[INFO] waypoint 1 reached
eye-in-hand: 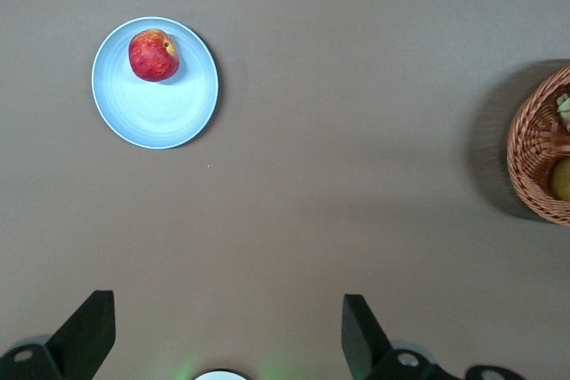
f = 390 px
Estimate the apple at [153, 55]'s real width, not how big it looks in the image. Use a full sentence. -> Side to side, the width of the apple at [153, 55] is about 6.7 centimetres.
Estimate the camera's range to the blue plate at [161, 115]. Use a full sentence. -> The estimated depth of the blue plate at [161, 115] from the camera is 62.1 centimetres.
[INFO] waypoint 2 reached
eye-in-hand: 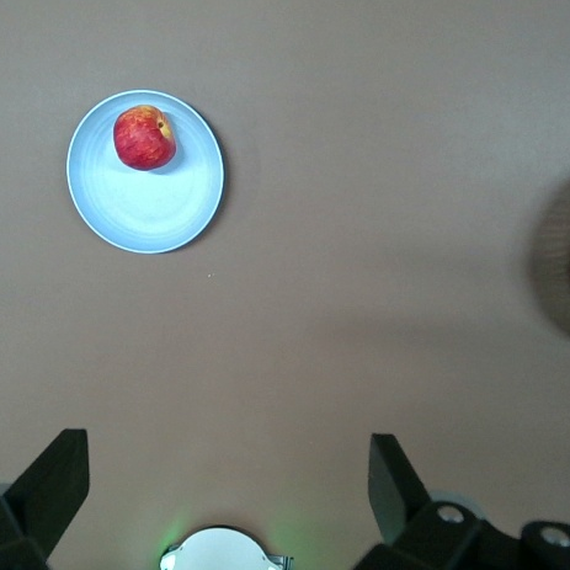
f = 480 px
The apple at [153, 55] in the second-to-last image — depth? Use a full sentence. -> The range from the camera to the apple at [153, 55] in the second-to-last image is 50.6 centimetres.
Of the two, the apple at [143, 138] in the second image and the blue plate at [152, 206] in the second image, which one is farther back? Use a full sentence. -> From the camera's viewpoint, the farther of the apple at [143, 138] in the second image and the blue plate at [152, 206] in the second image is the blue plate.
